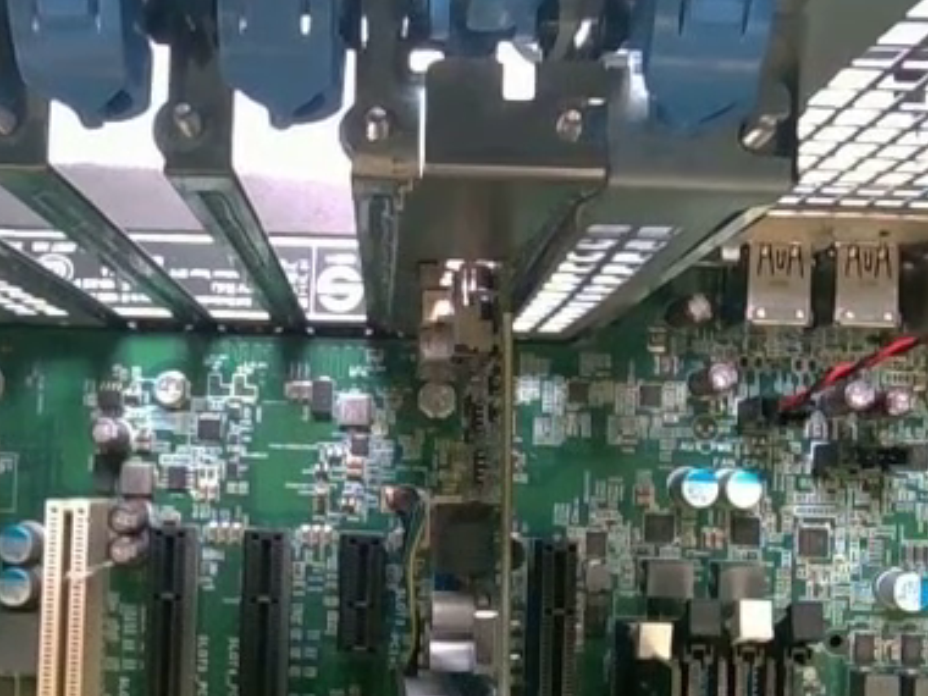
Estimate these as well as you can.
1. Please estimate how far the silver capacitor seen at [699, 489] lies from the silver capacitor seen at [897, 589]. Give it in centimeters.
4.6
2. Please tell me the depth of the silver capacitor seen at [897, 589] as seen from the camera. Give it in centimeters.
20.0
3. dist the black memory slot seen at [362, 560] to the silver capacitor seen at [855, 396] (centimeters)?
10.8
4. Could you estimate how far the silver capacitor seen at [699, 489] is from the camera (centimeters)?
20.2
